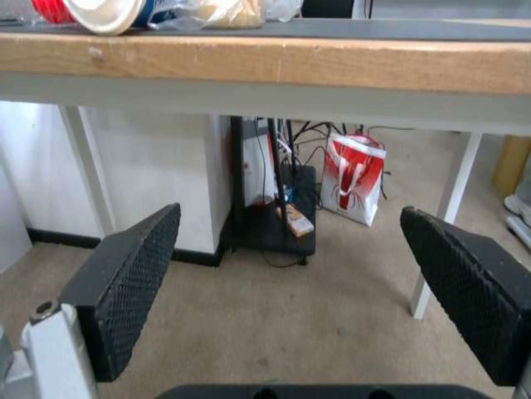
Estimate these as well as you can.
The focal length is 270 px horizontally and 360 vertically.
- What's the bag at pixel (353, 170)'s width, in centimeters? Roughly is fine. Digits only.
= 28
- The bag at pixel (353, 170) is how far from the camera, in centimeters? Roughly is fine. Digits only.
= 131
